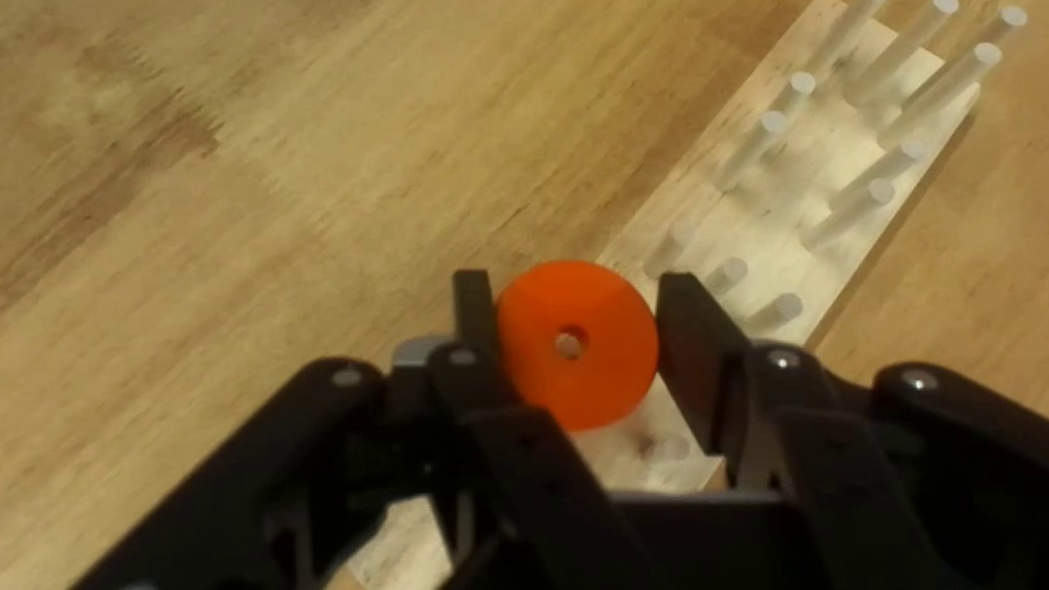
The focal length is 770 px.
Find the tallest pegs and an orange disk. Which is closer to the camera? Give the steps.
Tallest pegs: at (903, 53), depth ≈ 20.3 cm
Orange disk: at (573, 383), depth ≈ 16.6 cm
Depths: 16.6 < 20.3
Closer: orange disk
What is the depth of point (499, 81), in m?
0.24
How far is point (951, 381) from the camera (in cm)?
11.8
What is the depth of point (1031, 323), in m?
0.21
